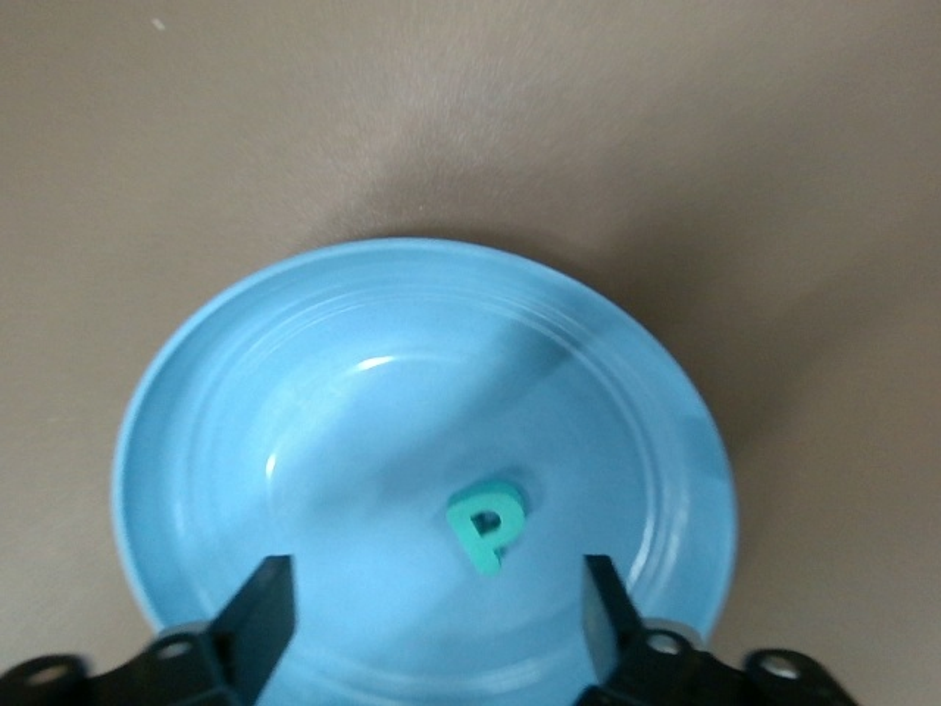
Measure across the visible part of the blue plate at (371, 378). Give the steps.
Real span ≈ 18.7 cm
Edge pixels: (115, 469), (728, 473)
Span in pixels = √((728 − 115)² + (473 − 469)²) = 613 px
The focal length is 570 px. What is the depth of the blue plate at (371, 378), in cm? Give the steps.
Distance = focal length × real span / span in pixels = 570 × 18.7 / 613 = 17.4 cm
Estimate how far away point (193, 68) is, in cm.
16.8
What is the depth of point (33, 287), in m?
0.19
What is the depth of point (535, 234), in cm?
17.8
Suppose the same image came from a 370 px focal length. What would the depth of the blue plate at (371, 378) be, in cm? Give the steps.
Distance = focal length × real span / span in pixels = 370 × 18.7 / 613 = 11.3 cm
